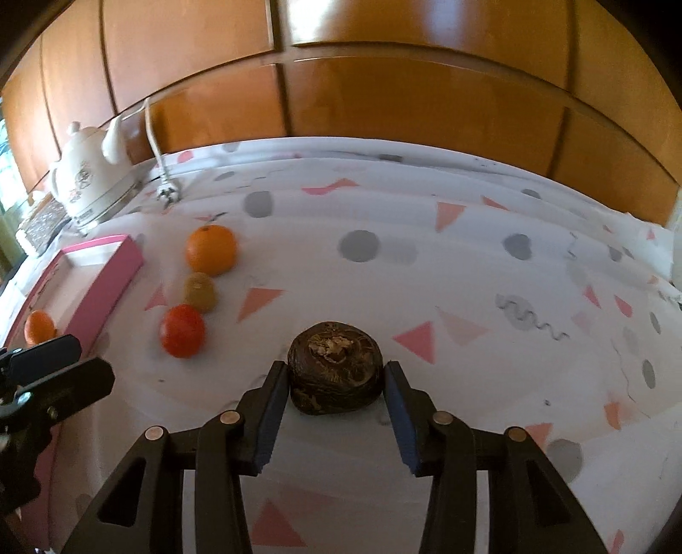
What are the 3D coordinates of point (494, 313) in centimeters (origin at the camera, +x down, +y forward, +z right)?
(1.1, 14.8, 10.4)

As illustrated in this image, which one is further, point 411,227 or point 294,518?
point 411,227

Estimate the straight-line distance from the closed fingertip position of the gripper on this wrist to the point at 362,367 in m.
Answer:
0.025

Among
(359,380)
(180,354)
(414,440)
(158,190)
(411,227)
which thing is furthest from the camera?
(158,190)

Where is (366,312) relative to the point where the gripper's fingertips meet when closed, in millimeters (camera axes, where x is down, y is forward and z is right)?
(-28, 26, 18)

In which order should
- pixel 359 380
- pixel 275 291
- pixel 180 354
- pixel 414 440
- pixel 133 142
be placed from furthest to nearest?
pixel 133 142
pixel 275 291
pixel 180 354
pixel 359 380
pixel 414 440

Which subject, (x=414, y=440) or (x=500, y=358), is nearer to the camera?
(x=414, y=440)

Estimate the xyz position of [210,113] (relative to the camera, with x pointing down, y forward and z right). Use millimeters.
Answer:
(-279, 294, -189)

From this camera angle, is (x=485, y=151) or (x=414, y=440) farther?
(x=485, y=151)

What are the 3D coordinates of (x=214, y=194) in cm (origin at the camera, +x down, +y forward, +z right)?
(-11.8, 26.4, -13.9)

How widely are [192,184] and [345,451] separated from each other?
357 mm

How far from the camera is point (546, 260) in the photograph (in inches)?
6.77

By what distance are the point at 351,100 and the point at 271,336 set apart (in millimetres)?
300

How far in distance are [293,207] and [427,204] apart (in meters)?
0.110

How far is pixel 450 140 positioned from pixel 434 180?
8.8 cm

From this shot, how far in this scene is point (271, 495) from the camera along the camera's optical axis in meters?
0.089

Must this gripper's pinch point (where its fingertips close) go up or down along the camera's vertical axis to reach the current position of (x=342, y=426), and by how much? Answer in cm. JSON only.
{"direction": "down", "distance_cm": 2.4}

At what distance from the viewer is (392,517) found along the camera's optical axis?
0.081 meters

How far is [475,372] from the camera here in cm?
12.5

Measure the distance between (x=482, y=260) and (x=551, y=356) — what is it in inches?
3.53

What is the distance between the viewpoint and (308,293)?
166mm

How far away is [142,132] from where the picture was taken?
1.042 feet

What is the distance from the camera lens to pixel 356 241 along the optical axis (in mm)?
193

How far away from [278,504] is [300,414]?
0.047m

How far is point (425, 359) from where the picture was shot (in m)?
0.134

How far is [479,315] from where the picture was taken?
0.487 ft

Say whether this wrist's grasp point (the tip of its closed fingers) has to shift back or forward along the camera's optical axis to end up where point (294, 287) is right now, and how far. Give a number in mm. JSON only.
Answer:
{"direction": "forward", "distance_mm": 40}
